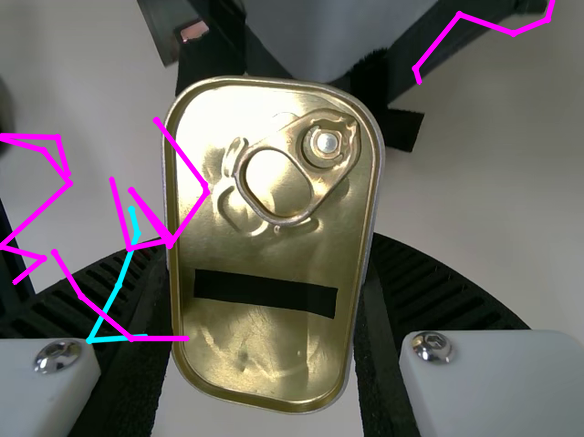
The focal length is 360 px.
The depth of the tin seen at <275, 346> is 9.8 centimeters.
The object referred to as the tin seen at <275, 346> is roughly 8.9 centimeters long.
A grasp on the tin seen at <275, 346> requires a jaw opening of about 5.3 centimeters.
